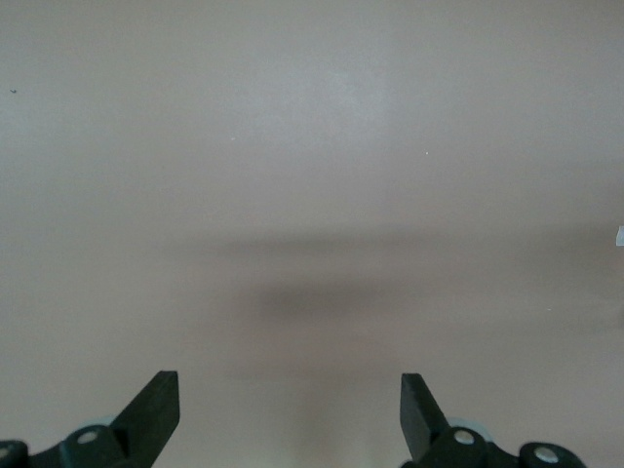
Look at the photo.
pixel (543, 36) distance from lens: 50.0 cm
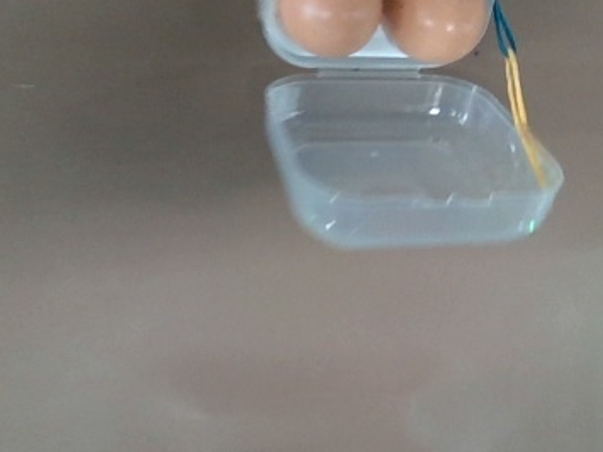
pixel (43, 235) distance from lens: 36.8 cm
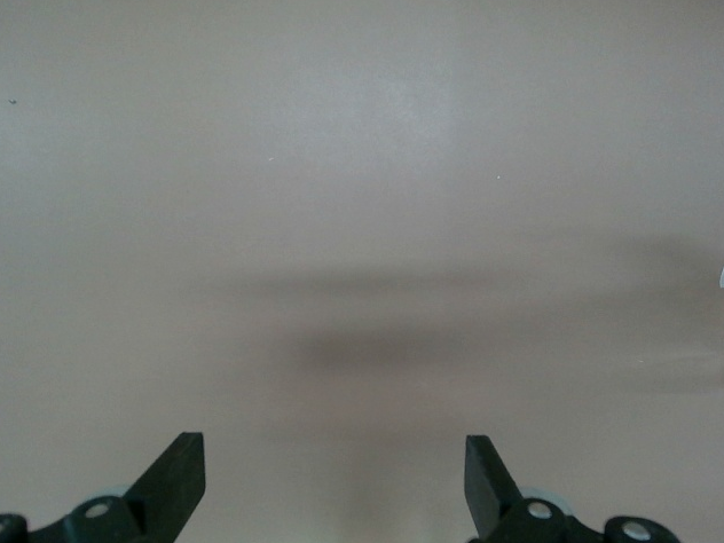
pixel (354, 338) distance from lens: 58.2 cm
